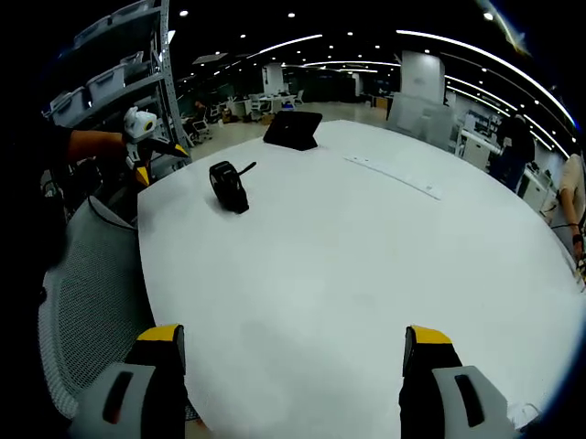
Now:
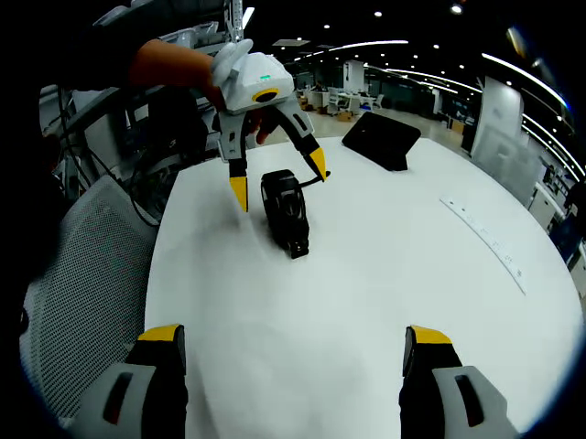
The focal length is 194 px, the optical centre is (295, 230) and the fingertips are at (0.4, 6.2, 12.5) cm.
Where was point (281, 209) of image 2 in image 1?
[225, 182]
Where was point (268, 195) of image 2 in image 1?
[216, 178]
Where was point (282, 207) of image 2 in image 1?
[226, 180]
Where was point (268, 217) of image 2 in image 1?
[218, 196]
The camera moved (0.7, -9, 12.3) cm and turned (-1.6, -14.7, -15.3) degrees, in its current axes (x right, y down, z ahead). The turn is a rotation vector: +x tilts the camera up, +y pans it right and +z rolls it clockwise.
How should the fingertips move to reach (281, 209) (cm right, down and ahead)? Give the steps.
Match in image 1: (225, 182)
Lens distortion: too large to triangulate
Depth by eye ≈ 24.2 cm
Right of the camera = (x − centre x) × depth / focal length = (281 − 295) × 24.2 / 194 = -1.7 cm
Down from the camera = (y − centre y) × depth / focal length = (209 − 230) × 24.2 / 194 = -2.6 cm
Offset = (right, down, depth) − fingertips = (-1.7, -2.6, 24.2) − (0.4, 6.2, 12.5) = (-2.1, -8.8, 11.7) cm
If I closed now, would that point be between the fingertips? no
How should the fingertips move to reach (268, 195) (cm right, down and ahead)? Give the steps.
Match in image 1: (216, 178)
Lens distortion: too large to triangulate
Depth by eye ≈ 25.2 cm
Right of the camera ≈ -3.5 cm
Down from the camera ≈ -4.7 cm
Offset = (right, down, depth) − fingertips = (-3.5, -4.7, 25.2) − (0.4, 6.2, 12.5) = (-3.9, -10.9, 12.7) cm
If I closed now, would that point be between the fingertips? no
